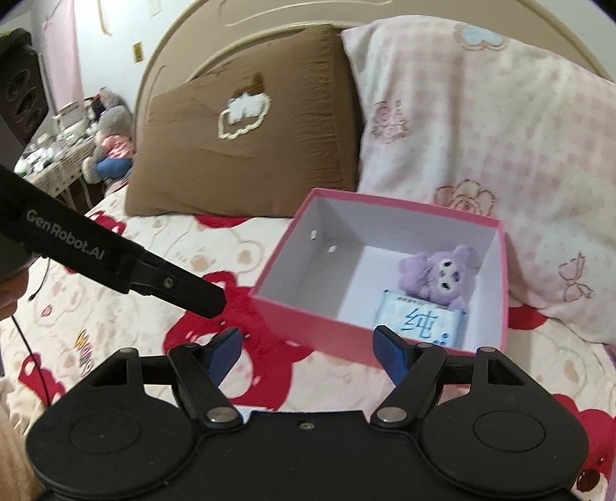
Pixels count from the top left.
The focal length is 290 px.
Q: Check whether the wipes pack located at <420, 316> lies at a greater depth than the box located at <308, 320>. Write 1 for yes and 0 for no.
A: 1
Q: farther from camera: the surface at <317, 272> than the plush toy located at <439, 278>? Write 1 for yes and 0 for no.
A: 1
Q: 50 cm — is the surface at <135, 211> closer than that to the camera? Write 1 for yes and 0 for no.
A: 0
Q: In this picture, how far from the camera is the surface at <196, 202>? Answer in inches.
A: 23.6 in
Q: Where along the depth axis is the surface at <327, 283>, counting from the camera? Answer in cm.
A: 45.2 cm
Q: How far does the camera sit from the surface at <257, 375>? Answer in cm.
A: 36.9 cm
